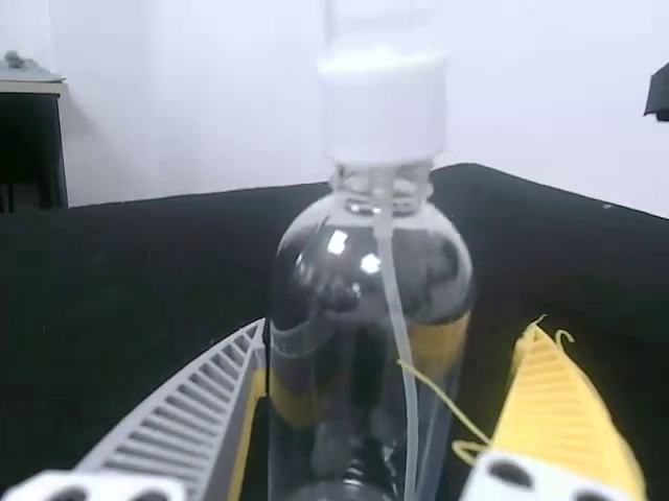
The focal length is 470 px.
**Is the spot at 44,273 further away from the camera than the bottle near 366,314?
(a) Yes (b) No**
a

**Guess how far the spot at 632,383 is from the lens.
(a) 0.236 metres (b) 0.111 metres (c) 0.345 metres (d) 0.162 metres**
a

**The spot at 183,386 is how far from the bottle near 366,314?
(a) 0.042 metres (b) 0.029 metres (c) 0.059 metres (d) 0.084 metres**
a

